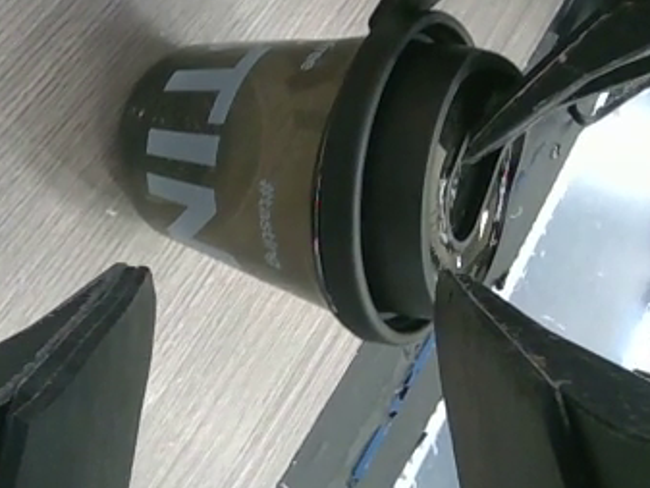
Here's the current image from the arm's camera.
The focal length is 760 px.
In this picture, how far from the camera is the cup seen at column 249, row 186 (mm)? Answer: 192 millimetres
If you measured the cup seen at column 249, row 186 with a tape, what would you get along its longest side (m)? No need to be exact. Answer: 0.11 metres
